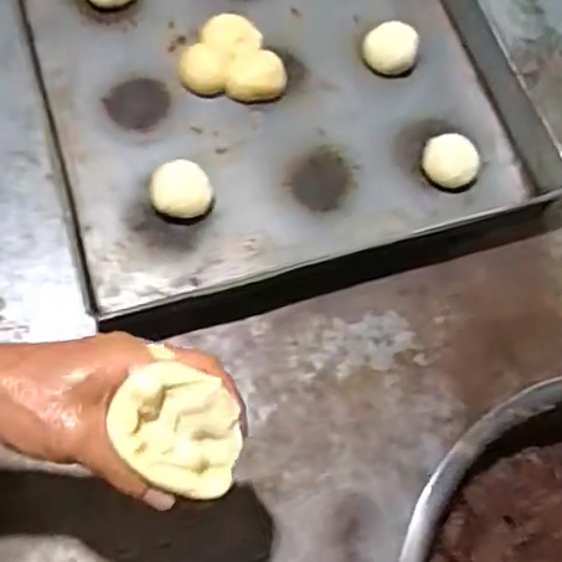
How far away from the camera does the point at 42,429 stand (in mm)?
372

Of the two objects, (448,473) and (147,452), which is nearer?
(147,452)

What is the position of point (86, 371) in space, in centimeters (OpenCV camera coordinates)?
(-10.4, 4.8, 38.2)

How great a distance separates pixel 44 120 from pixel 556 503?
55.9 cm

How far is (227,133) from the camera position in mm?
715

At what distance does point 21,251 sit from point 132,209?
4.25 inches

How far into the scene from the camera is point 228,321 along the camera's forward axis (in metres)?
0.65

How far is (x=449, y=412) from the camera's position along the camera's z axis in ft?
2.13

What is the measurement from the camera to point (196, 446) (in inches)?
15.43

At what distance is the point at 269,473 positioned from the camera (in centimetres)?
61.4

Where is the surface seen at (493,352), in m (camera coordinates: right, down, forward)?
(0.189, 0.063, 0.674)

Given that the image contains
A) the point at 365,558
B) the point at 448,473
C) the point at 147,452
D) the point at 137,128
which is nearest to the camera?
the point at 147,452

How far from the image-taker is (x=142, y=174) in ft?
2.25

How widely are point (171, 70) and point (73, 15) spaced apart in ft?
0.43

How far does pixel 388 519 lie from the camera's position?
60.7 cm

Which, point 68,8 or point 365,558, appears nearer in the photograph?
point 365,558

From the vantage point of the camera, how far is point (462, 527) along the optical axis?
0.54 metres

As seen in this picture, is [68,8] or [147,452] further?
[68,8]

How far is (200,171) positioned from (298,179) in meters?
0.10

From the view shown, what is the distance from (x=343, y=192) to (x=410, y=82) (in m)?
0.15

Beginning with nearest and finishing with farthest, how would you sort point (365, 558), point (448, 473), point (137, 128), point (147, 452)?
point (147, 452) → point (448, 473) → point (365, 558) → point (137, 128)

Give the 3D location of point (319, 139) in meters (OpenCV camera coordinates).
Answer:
(0.038, -0.143, 0.724)

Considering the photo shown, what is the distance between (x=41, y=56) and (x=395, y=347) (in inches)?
18.00
